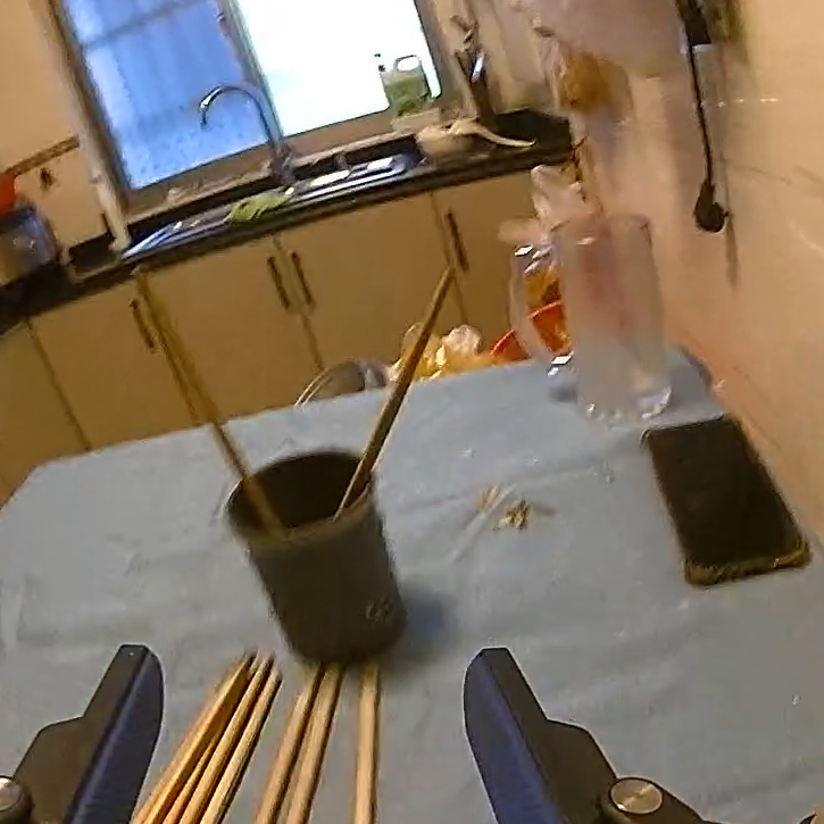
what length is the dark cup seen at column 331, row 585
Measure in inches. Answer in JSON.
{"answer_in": 4.8}
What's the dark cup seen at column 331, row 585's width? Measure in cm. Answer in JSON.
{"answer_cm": 6.9}
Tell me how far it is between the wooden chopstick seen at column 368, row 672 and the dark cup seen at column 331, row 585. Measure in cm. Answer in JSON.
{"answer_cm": 5.8}
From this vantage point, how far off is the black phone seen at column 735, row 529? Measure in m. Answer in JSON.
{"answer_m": 0.360}
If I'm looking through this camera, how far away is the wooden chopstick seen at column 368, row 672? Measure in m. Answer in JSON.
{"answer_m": 0.372}
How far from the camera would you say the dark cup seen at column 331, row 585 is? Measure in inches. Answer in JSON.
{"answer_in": 14.0}
